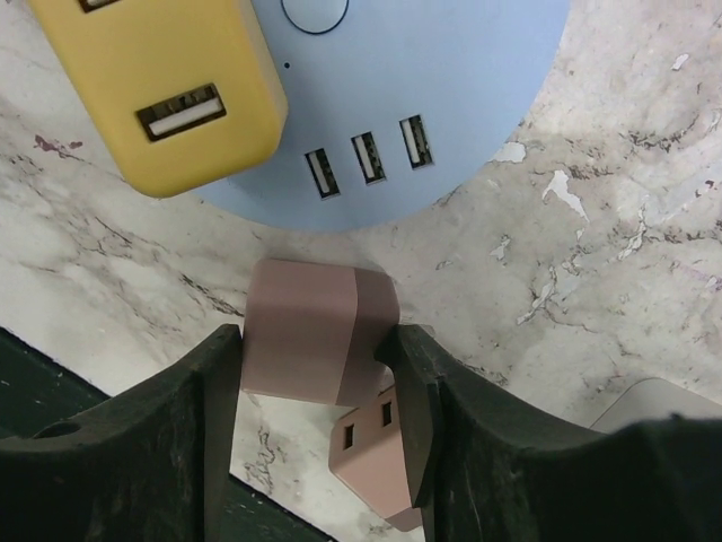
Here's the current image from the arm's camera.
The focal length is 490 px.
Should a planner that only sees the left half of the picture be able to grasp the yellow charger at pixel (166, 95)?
Yes

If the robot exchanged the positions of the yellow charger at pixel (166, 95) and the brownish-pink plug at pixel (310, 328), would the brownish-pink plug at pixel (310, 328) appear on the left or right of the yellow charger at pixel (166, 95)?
Left

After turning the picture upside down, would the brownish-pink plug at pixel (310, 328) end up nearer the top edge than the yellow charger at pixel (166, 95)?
Yes

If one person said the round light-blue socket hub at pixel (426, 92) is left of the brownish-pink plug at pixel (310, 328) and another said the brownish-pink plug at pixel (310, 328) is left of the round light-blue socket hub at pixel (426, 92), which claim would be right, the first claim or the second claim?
The second claim

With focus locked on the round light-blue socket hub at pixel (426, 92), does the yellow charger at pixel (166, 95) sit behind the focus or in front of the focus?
In front of the focus

